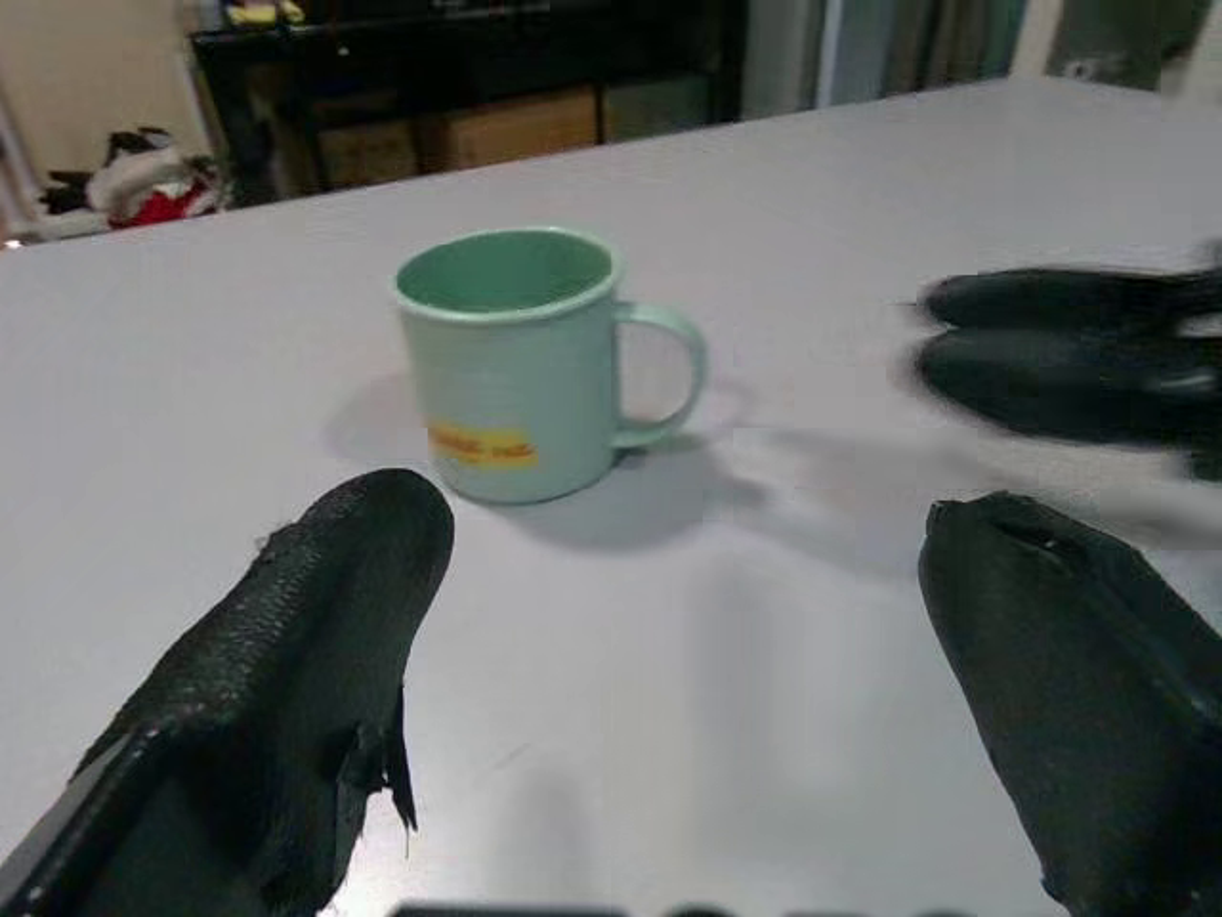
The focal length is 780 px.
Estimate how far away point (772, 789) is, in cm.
19.8
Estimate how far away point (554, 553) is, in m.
0.27
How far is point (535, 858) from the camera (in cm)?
18.7
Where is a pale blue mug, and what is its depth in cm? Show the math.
Position in the image: (545, 396)
Opposite edges: (417, 389), (690, 323)
Apparent size = sqrt((690 - 417)**2 + (389 - 323)**2) = 281 px
Physical size ~ 9.7 cm
Depth = focal length * physical size / apparent size = 780 * 9.7 / 281 = 26.9 cm
